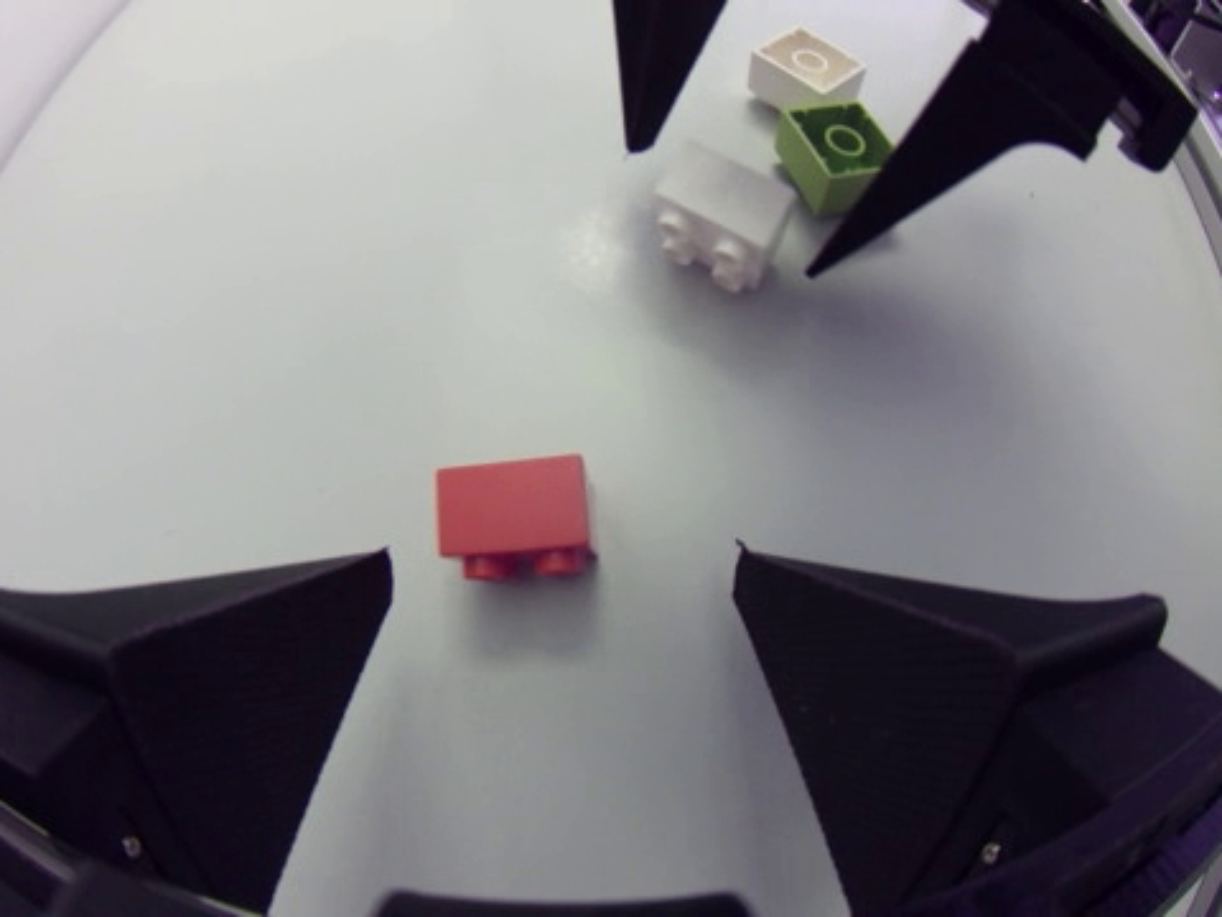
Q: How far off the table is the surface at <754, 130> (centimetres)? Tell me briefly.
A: The surface at <754, 130> is 0.0 cm above the table.
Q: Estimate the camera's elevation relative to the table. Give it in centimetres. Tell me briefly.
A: The lens's height over the table is 14.5 cm.
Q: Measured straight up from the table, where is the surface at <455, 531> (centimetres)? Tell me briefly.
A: Measured up from the table, the surface at <455, 531> is at 2.9 cm.
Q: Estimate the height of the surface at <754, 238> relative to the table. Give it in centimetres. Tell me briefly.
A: Relative to the table, the height of the surface at <754, 238> is 3.1 cm.
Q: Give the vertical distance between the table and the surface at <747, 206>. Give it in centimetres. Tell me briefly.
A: The surface at <747, 206> is 3.2 cm above the table.
